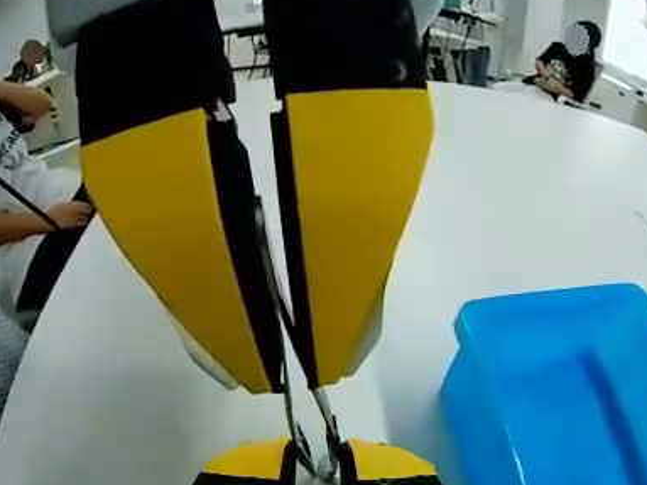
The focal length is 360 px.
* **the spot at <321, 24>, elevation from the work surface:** 14.5 centimetres.
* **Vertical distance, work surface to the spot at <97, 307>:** 0.0 centimetres.
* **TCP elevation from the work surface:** 1.6 centimetres.
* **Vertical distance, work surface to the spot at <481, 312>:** 5.2 centimetres.
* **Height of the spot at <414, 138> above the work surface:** 12.9 centimetres.
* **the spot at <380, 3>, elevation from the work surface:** 14.8 centimetres.
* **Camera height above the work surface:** 14.8 centimetres.
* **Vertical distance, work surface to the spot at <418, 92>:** 13.6 centimetres.
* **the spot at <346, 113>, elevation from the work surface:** 13.2 centimetres.
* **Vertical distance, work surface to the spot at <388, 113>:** 13.3 centimetres.
